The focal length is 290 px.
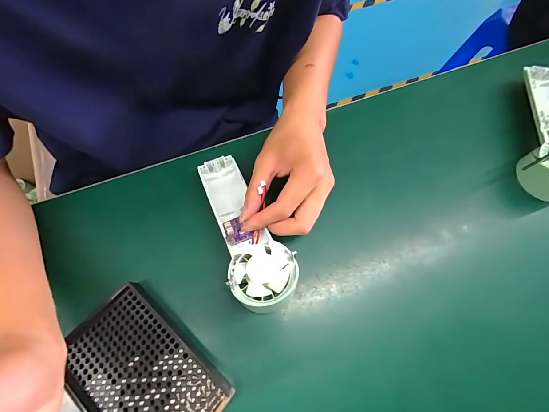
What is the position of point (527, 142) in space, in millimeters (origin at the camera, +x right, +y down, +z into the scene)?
(302, -76, 343)

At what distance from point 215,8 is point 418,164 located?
11.24 inches

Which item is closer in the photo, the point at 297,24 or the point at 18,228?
the point at 18,228

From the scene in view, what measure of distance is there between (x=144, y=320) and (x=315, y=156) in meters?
0.220

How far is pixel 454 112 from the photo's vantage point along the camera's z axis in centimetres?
39.2

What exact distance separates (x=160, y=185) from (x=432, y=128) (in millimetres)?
360

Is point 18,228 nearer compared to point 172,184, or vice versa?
point 18,228

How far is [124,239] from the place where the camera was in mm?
335

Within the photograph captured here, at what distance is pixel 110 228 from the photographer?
13.00 inches

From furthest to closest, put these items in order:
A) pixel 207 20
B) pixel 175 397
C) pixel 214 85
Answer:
pixel 214 85 → pixel 207 20 → pixel 175 397

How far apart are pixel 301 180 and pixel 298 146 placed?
0.035 meters

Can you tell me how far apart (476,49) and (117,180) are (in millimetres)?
1160

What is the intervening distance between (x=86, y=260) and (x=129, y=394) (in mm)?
147

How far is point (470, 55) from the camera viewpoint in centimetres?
96.6

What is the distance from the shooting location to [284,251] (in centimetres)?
26.8

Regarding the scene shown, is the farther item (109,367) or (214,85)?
(214,85)

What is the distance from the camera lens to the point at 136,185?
1.129 feet

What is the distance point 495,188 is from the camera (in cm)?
34.4

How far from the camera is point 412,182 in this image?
350 millimetres

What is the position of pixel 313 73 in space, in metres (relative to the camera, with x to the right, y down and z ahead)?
(0.047, -0.161, 0.347)

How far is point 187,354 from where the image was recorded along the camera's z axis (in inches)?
10.10

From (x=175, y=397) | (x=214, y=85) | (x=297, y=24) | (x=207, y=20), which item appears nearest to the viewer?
(x=175, y=397)

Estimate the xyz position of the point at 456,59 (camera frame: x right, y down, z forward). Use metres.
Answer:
(0.635, -0.512, 1.002)
